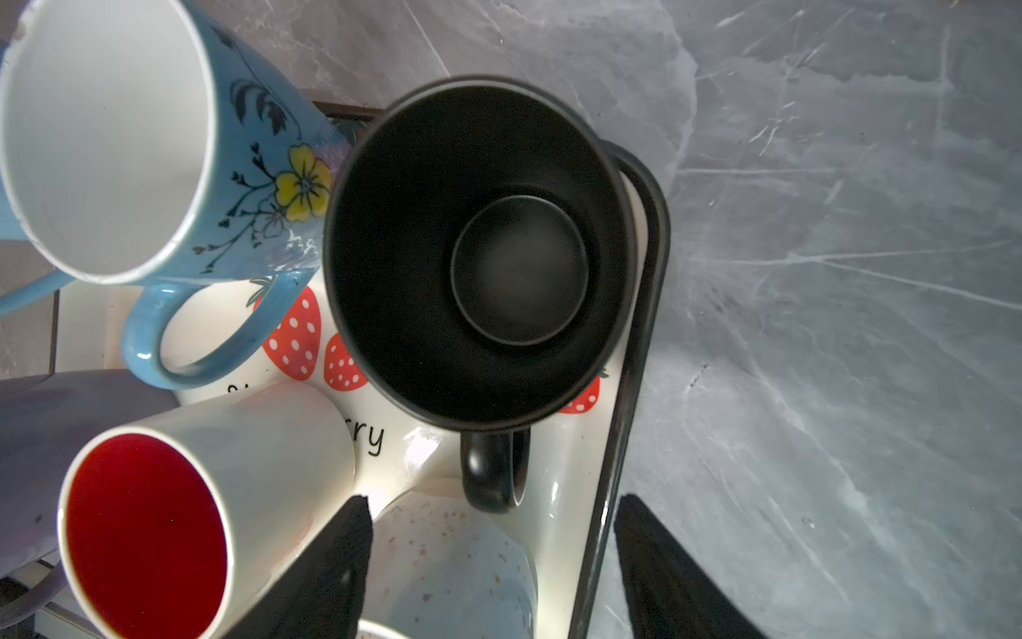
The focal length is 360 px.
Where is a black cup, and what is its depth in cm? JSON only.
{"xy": [480, 240], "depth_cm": 17.4}
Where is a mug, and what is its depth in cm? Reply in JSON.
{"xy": [175, 568], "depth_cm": 16.6}
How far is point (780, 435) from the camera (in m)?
0.166
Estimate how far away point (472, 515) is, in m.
0.152
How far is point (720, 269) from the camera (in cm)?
16.7
